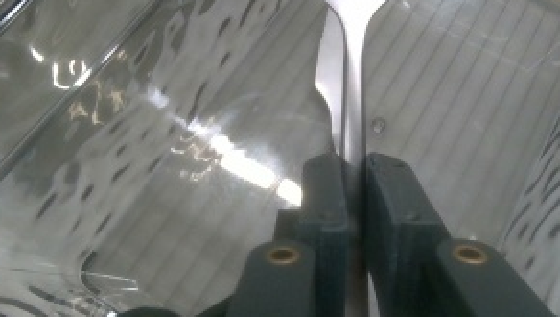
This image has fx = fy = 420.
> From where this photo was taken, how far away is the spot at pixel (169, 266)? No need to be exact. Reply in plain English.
It's roughly 179 millimeters from the lens.
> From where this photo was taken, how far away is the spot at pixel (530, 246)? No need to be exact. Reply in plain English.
It's roughly 153 millimeters from the lens.
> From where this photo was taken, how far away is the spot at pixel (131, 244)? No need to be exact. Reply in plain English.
It's roughly 182 millimeters from the lens.
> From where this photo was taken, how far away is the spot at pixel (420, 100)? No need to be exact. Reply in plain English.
It's roughly 202 millimeters from the lens.
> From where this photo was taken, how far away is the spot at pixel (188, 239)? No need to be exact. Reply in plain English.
It's roughly 182 millimeters from the lens.
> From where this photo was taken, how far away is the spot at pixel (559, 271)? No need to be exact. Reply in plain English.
It's roughly 126 millimeters from the lens.
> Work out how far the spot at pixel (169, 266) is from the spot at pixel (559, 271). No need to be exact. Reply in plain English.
Approximately 146 millimeters.
